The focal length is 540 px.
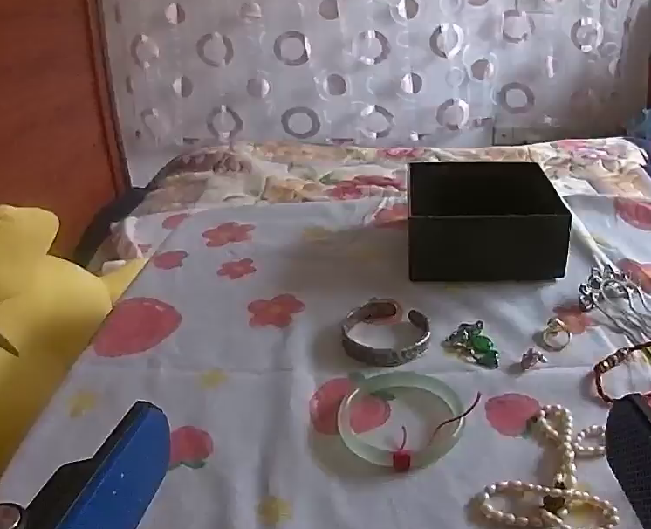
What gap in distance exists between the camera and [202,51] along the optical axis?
6.855 feet

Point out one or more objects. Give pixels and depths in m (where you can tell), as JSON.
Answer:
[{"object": "red cord bracelet", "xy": [639, 370]}, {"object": "open black box", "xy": [488, 222], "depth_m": 0.384}, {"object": "jade bangle", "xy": [400, 422]}, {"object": "silver bangle", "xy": [386, 331]}, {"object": "green pendant", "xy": [475, 344], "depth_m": 0.342}]

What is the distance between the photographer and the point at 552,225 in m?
0.378

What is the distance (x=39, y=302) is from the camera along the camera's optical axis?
24.80 inches

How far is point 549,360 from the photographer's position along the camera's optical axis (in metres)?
0.322

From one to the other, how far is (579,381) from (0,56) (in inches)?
41.17

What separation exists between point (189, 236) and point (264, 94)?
1.776m

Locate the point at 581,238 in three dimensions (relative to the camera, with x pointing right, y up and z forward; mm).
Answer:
(233, 23, 452)

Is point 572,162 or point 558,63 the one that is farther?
point 558,63

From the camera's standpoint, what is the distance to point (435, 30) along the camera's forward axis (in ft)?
6.608

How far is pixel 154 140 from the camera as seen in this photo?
89.83 inches

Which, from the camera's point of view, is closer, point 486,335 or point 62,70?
point 486,335

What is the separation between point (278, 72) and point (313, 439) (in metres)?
2.050

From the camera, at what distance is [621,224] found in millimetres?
475

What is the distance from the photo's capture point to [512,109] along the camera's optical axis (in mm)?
2143

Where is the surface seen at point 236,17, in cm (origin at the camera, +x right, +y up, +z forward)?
(-38.3, 100.3, 201.6)

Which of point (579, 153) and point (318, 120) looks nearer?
point (579, 153)

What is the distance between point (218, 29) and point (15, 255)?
5.668 ft
